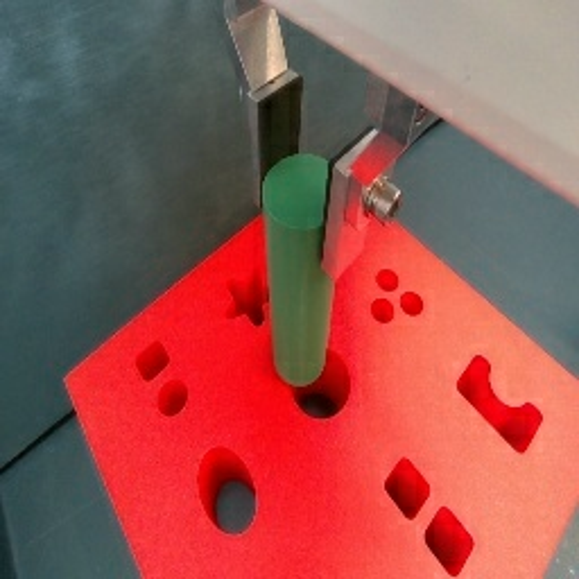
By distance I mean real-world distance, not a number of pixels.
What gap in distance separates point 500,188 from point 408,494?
0.27 m

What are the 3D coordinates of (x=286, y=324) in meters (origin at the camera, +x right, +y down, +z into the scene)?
(0.002, 0.011, 0.168)

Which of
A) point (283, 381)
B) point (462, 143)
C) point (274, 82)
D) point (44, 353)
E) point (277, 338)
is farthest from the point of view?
point (462, 143)

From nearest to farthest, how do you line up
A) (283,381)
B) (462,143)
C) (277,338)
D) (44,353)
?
(277,338) < (283,381) < (44,353) < (462,143)

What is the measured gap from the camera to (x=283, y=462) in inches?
7.51

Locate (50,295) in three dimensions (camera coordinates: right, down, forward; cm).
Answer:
(-16.1, 0.2, 24.4)

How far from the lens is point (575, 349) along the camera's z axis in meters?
0.27

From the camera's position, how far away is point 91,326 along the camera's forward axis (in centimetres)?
25.6

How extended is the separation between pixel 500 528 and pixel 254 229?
20.3cm

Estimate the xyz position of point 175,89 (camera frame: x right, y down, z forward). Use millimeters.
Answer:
(-83, -118, 273)

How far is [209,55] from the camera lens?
283 millimetres

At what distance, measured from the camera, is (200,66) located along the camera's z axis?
281 millimetres

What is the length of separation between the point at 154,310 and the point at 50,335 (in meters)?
0.08

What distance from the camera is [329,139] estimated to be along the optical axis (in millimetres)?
337

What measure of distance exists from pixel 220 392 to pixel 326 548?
8.6 centimetres

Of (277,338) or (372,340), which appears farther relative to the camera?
(372,340)

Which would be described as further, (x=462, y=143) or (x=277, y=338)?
(x=462, y=143)

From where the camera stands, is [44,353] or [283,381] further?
[44,353]

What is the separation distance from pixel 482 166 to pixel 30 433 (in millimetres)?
444

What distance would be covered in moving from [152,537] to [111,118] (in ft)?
0.69

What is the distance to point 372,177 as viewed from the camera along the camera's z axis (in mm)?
107

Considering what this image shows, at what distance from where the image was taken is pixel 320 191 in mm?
134

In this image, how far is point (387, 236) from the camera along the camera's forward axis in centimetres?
26.3
